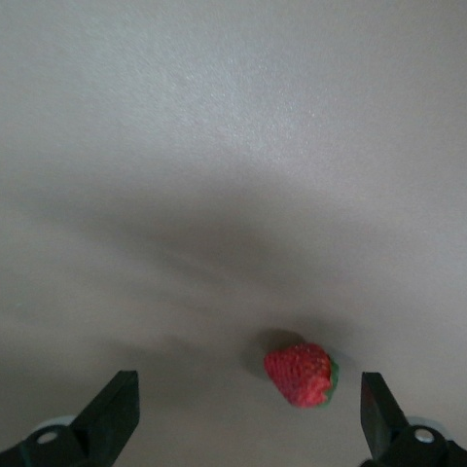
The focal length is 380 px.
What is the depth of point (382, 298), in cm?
21.0
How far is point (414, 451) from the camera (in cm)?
9.7
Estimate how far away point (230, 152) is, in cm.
18.4
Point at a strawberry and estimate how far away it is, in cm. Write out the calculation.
Pixel: (303, 372)
Edge pixels: (275, 384), (337, 367)
Span in pixels = sqrt((337 - 275)^2 + (384 - 367)^2) = 64 px
True span ≈ 3.3 cm
Depth = focal length * true span / span in pixels = 380 * 3.3 / 64 = 19.6 cm
